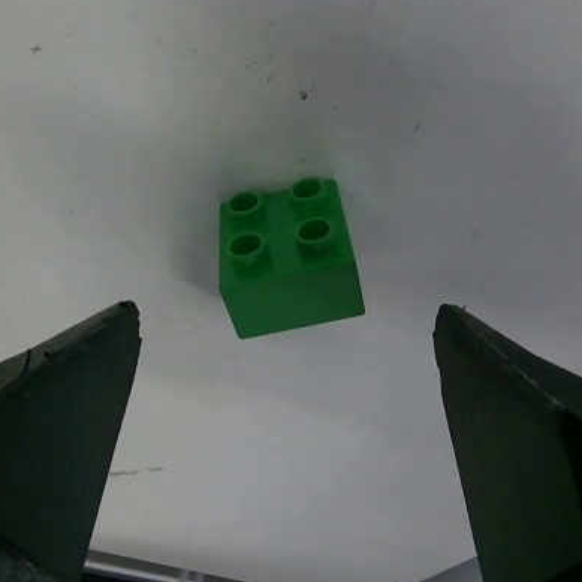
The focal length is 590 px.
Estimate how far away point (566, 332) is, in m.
0.207
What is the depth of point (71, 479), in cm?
10.7
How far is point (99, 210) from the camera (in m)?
0.152
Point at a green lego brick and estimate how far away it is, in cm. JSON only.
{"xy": [288, 264], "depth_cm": 13.2}
